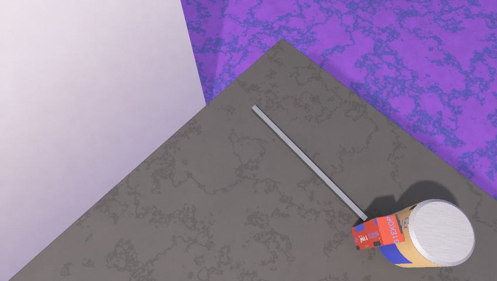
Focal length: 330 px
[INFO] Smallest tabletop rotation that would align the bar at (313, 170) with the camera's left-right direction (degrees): 48
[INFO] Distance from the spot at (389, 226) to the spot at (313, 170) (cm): 14.6
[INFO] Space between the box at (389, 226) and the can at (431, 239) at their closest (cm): 0.5
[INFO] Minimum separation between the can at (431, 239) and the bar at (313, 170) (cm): 1.9
